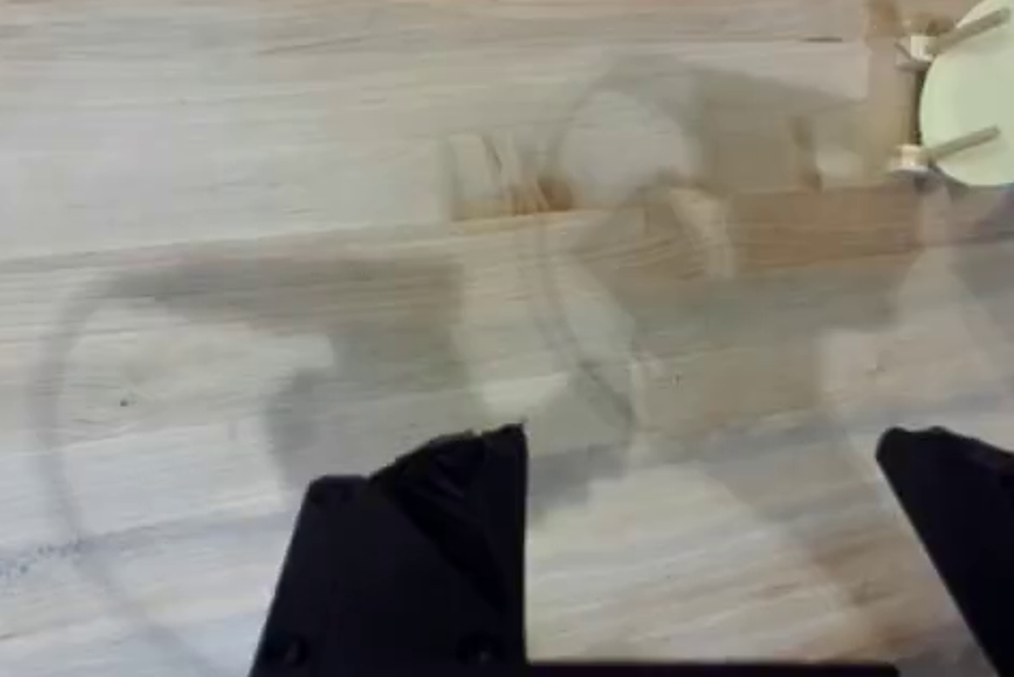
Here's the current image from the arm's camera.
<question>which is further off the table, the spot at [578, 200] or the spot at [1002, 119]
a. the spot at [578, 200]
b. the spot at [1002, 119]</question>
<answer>b</answer>
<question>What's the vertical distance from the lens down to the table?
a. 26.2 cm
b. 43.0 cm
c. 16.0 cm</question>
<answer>b</answer>
